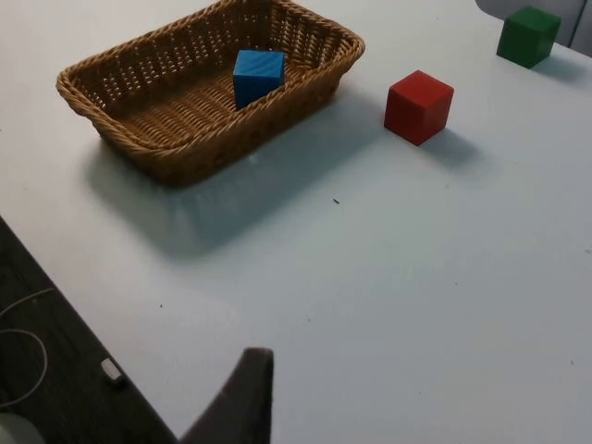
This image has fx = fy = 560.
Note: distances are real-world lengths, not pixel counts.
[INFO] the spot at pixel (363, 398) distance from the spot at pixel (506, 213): 0.242 m.
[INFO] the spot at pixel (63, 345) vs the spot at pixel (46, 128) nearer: The spot at pixel (46, 128).
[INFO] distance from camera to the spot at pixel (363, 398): 0.407 m.
